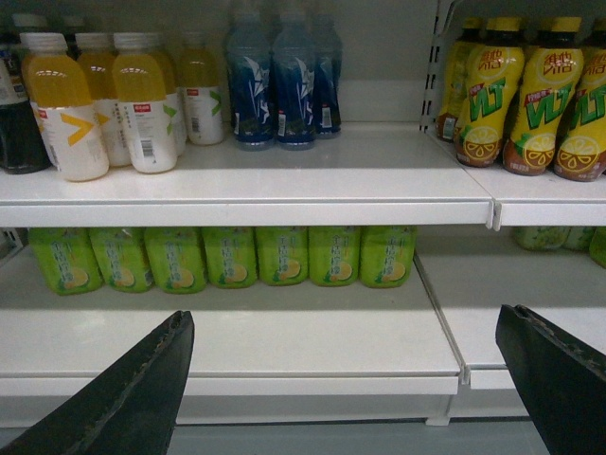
How far from the camera would you say the point at (389, 424) is?
[a] 117 cm
[b] 23 cm
[c] 68 cm
[d] 39 cm
=> [c] 68 cm
How far from the camera would you say the point at (137, 303) is?
[a] 70 cm
[b] 10 cm
[c] 36 cm
[d] 19 cm
=> [a] 70 cm
What's the distance to the point at (528, 387) from the camera position?
[a] 13 cm
[b] 9 cm
=> [b] 9 cm
The point at (27, 293) is how far from the point at (467, 215)?
[a] 123 cm
[b] 79 cm
=> [b] 79 cm
Estimate the distance between the camera and the point at (224, 52).
[a] 31 cm
[b] 62 cm
=> [b] 62 cm
The point at (137, 303) from the point at (224, 52), distance?
[a] 47 cm
[b] 173 cm
[c] 90 cm
[d] 24 cm
=> [a] 47 cm
Depth estimate for the point at (122, 178), please.
[a] 54 cm
[b] 110 cm
=> [a] 54 cm
In terms of distance to the camera, which is greater: the point at (467, 215) or the point at (27, 293)?
[a] the point at (27, 293)
[b] the point at (467, 215)
=> [a] the point at (27, 293)
